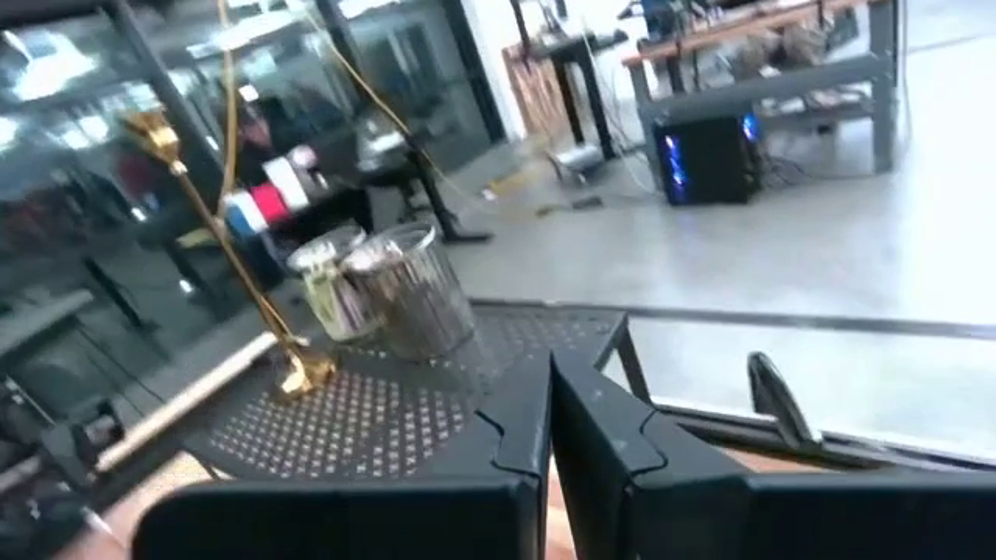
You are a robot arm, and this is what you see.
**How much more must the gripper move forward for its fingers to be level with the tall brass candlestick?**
Depth-wise, along the approach, the tall brass candlestick lies in front of the fingers by 12 inches.

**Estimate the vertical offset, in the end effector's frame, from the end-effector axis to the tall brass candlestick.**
In the wrist view, the vertical jog that puts the tool tip in line with the tall brass candlestick is 7 inches down.

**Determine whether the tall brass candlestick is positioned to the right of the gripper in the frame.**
No

